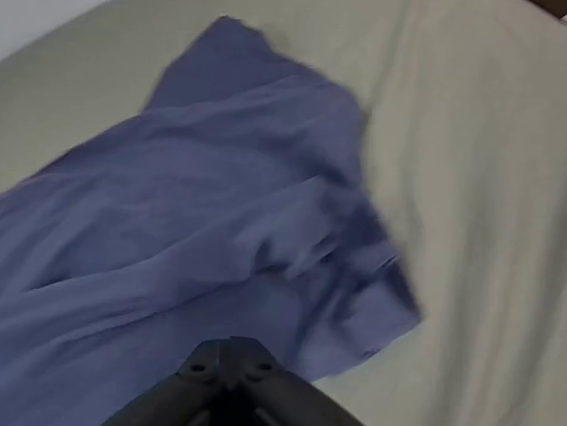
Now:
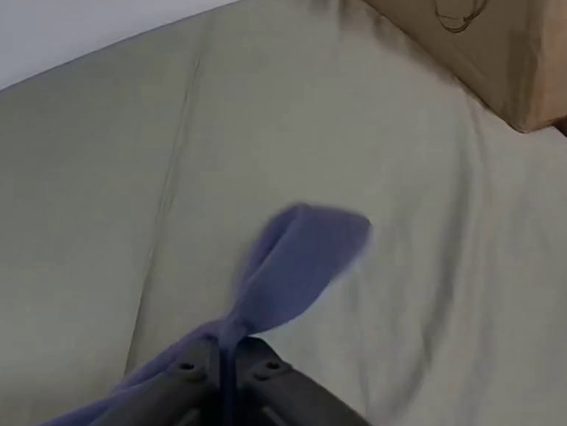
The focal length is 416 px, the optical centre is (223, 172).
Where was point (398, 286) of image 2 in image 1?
[354, 69]
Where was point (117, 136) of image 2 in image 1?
[148, 34]
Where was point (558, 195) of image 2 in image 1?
[482, 13]
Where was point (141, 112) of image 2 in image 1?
[166, 18]
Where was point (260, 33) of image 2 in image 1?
out of view
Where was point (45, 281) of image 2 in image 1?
[98, 121]
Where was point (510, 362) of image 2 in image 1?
[441, 100]
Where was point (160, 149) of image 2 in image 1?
[182, 33]
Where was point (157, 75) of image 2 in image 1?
out of view
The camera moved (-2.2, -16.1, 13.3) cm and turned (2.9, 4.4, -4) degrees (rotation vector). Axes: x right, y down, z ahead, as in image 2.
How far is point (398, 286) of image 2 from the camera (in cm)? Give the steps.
Same point in image 1: (354, 69)
Lens distortion: too large to triangulate
Estimated depth ~ 28.6 cm
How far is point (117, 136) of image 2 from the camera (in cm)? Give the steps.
Same point in image 1: (148, 34)
Lens distortion: too large to triangulate
Estimated depth ~ 54.2 cm
